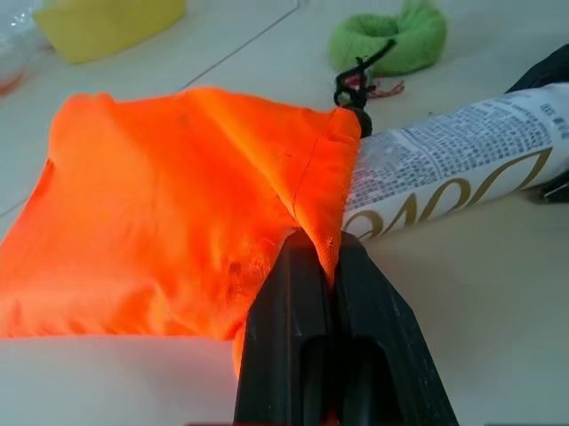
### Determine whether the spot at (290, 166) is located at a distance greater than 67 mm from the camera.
yep

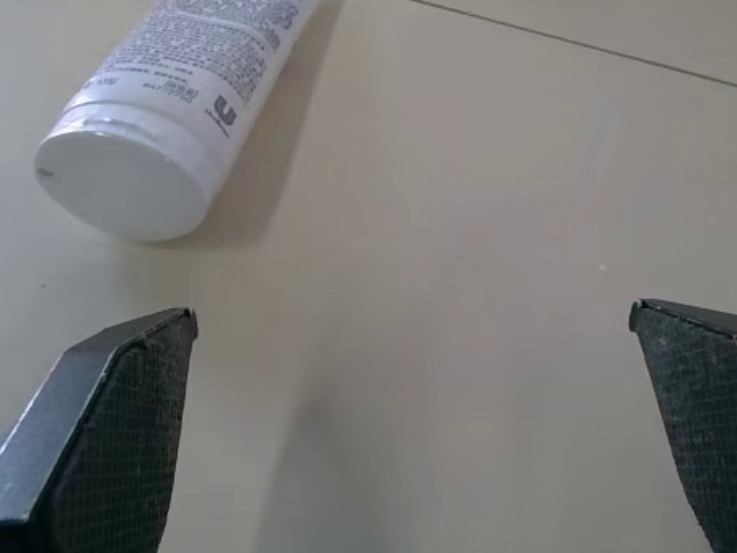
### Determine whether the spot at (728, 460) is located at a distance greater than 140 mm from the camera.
nope

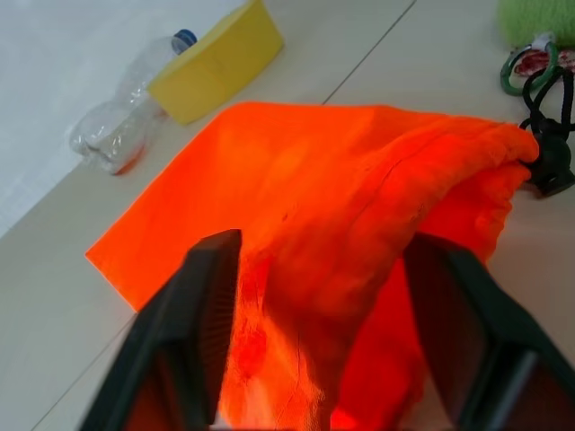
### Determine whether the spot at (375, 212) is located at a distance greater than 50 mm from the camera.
yep

